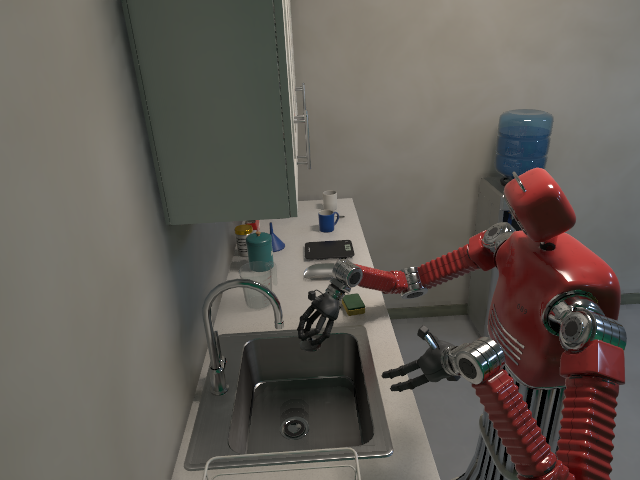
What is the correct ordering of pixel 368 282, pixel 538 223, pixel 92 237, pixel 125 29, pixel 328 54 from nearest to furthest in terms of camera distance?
1. pixel 92 237
2. pixel 125 29
3. pixel 538 223
4. pixel 368 282
5. pixel 328 54

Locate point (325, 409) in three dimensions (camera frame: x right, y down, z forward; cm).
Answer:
(1.8, 54.2, 149.6)

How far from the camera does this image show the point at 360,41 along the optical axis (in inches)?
96.92

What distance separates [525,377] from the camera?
1216 millimetres

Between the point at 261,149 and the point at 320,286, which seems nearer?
the point at 261,149

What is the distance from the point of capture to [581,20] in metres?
2.466

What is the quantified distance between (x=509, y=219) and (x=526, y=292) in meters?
1.568

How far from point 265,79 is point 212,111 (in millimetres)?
140

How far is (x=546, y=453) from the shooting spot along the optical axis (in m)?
0.869

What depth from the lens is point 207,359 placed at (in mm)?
1484

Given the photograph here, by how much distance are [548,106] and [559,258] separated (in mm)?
1837

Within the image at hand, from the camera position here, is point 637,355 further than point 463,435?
Yes

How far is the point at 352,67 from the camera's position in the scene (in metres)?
2.514

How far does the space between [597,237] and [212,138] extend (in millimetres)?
2815

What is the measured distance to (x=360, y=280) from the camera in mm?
1459

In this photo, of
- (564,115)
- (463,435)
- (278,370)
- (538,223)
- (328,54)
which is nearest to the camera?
(538,223)

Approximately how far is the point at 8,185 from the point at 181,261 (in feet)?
2.435

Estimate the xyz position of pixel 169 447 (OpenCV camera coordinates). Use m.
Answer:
(-0.354, 0.488, 1.101)

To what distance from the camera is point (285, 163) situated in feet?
3.662

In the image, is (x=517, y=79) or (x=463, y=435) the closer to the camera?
(x=463, y=435)

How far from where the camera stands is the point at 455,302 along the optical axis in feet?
10.419

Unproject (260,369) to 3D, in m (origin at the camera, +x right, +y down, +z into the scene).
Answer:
(-0.205, 0.445, 1.608)

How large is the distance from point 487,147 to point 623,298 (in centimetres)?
152.6
